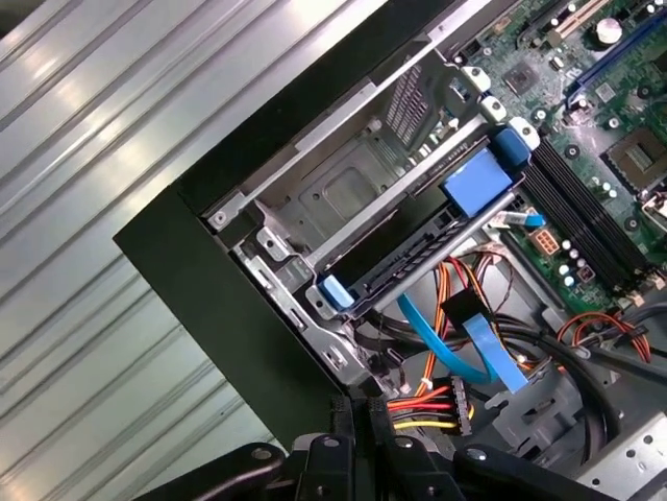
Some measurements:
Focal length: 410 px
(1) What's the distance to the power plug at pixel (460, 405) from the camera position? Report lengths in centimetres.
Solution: Close to 17.9 cm.
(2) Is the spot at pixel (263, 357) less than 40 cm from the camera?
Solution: Yes.
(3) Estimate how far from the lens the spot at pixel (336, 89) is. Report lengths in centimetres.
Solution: Around 17.6 cm.
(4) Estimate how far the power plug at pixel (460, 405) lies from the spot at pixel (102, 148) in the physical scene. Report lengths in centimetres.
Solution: About 34.9 cm, straight-line.
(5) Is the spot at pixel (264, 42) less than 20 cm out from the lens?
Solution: No.
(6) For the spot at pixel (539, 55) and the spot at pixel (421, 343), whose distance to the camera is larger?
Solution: The spot at pixel (539, 55), by depth.
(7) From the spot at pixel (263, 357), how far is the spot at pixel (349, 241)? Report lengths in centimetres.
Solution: Straight line: 6.7 cm.
